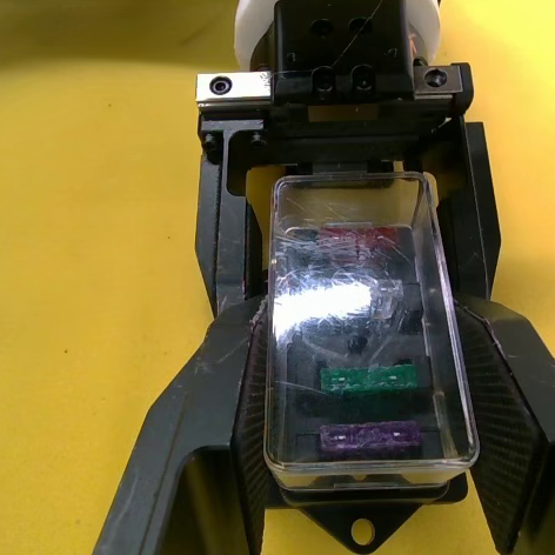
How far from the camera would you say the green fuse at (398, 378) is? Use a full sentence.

In camera coordinates, the green fuse at (398, 378) has a depth of 8.2 cm.

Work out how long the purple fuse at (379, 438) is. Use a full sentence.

Tip to tip, the purple fuse at (379, 438) measures about 1.6 cm.

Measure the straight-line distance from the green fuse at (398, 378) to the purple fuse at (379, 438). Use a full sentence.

As the crow flies, the green fuse at (398, 378) to the purple fuse at (379, 438) is 1.1 cm.

